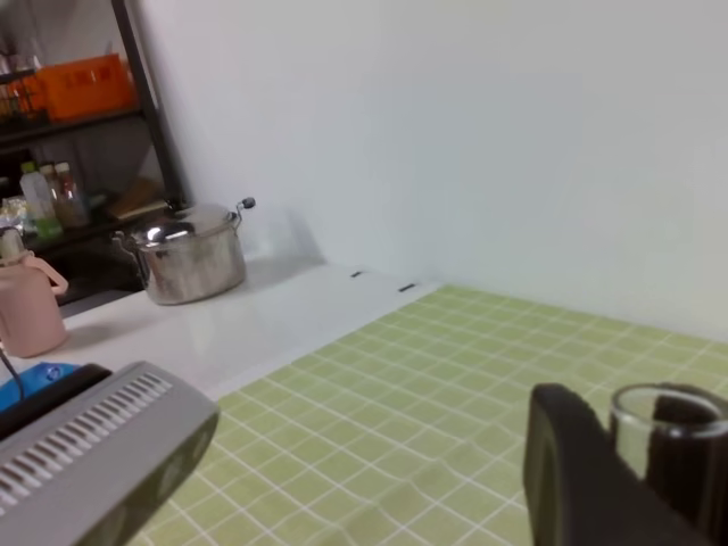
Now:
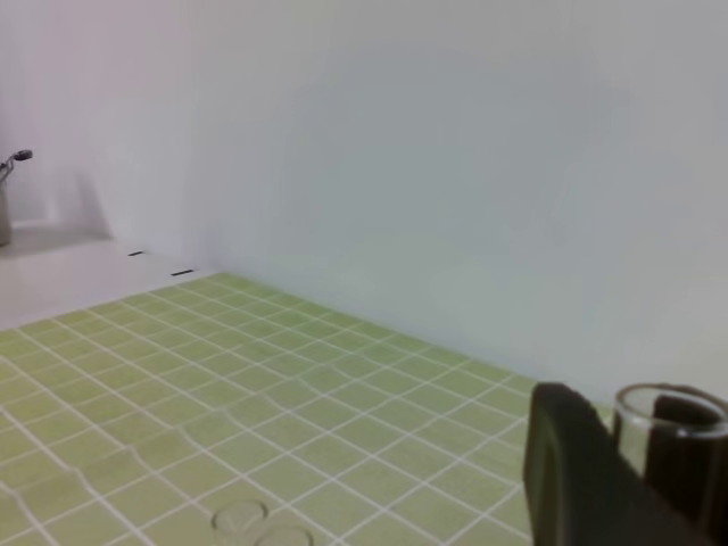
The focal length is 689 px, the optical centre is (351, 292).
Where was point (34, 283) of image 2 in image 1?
[293, 312]
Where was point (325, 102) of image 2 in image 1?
[545, 135]
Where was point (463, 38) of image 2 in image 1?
[684, 74]
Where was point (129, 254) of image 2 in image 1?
[350, 276]
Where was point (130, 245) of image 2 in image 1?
[346, 267]
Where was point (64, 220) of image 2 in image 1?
[277, 250]
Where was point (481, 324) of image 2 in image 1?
[720, 311]
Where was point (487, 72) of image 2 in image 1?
[711, 101]
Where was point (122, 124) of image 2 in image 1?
[333, 167]
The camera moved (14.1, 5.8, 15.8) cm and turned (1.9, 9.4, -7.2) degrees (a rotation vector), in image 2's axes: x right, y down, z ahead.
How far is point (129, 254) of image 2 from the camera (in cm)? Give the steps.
Same point in image 1: (350, 276)
Lens distortion: small
Without the rotation = (350, 276) rotated by (-1.9, -9.4, 7.2) degrees = (237, 292)
Disparity in x = 237 - 129 = 108 px
Pixels from centre = 237 - 351 = -114 px
Depth = (focal length × move right - pixels from centre × move ahead) / disparity = (689 × 14.1 - (-114) × 15.8) / 108 = (9714.9 - (-1801.2)) / 108 = 11516.1 / 108 = 106.6 cm
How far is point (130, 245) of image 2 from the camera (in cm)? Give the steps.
Same point in image 1: (346, 267)
Lens distortion: small
Without the rotation = (346, 267) rotated by (-1.9, -9.4, 7.2) degrees = (234, 282)
Disparity in x = 234 - 130 = 104 px
Pixels from centre = 234 - 351 = -117 px
Depth = (focal length × move right - pixels from centre × move ahead) / disparity = (689 × 14.1 - (-117) × 15.8) / 104 = (9714.9 - (-1848.6)) / 104 = 11563.5 / 104 = 111.2 cm
